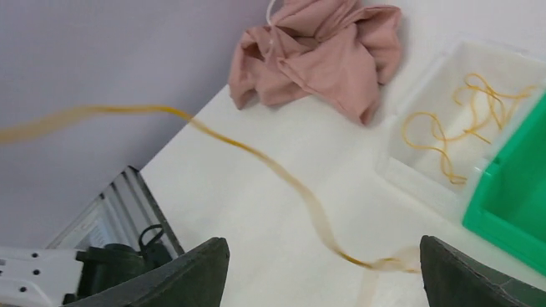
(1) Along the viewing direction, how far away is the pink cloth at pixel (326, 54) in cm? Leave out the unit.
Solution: 54.2
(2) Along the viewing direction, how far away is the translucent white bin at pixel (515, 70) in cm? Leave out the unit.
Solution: 38.0
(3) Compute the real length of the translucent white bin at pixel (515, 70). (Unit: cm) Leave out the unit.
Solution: 18.4
